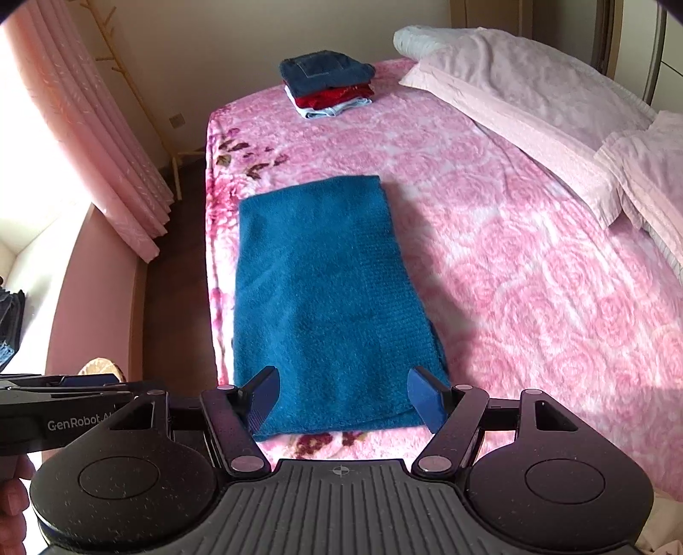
Comparing point (495,81) with point (92,321), the nearer to the camera is point (495,81).
Point (191,301) appears at a camera distance of 1.205 metres.
The camera is separated from point (580,349) by 0.378 metres.
The estimated distance from point (142,361) to point (495,81) is 1.531 metres.
